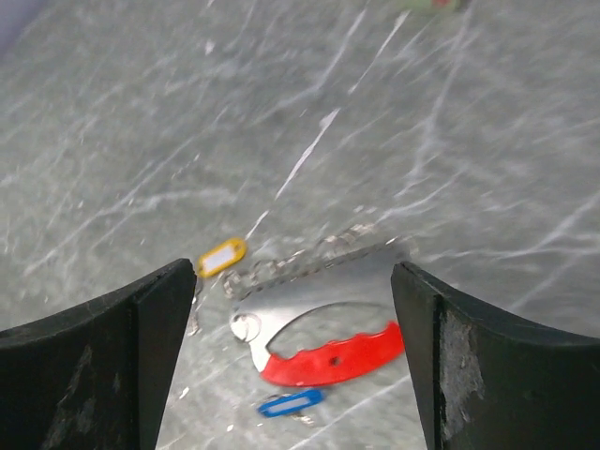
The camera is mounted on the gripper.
In image terms, is the yellow tag left of the end effector?
Options: No | Yes
-> Yes
How far in front of the end effector tip, along its axis, is the yellow tag?
Options: 0.102m | 0.206m | 0.417m
-> 0.102m
